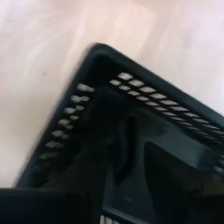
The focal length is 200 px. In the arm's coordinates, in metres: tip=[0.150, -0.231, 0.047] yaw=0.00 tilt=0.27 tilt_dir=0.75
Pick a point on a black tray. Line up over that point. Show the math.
Black tray: at (165, 118)
Spot straight below the gripper: (109, 133)
Gap right in the picture ≈ 0.041 m
Gap up in the picture ≈ 0.009 m
Picture right, in the arm's axes = (cos(yaw), sin(yaw)) = (cos(0.00), sin(0.00)) = (1.000, 0.000)
Picture up, in the arm's axes = (-sin(yaw), cos(yaw)) = (0.000, 1.000)
Move = gap right × picture right + gap up × picture up = 0.041 × (1.000, 0.000) + 0.009 × (0.000, 1.000) = (0.041, 0.009) m
Target = tip + move = (0.150, -0.231) + (0.041, 0.009) = (0.191, -0.222) m
Length of the move = √(0.041² + 0.009²) = 0.042 m
Lined up before the move (within 0.02 m)? 0.042 ≥ 0.02, so no
